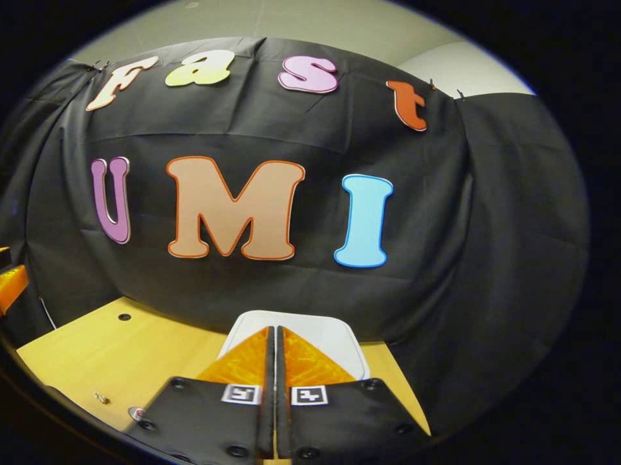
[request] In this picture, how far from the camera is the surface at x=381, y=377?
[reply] Around 18.1 inches.
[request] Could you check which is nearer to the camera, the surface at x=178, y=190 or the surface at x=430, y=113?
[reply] The surface at x=178, y=190.
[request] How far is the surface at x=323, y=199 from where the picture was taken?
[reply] Around 22.5 inches.
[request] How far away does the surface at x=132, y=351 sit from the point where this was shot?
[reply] Around 12.8 inches.
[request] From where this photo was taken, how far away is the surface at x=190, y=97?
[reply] Around 15.9 inches.
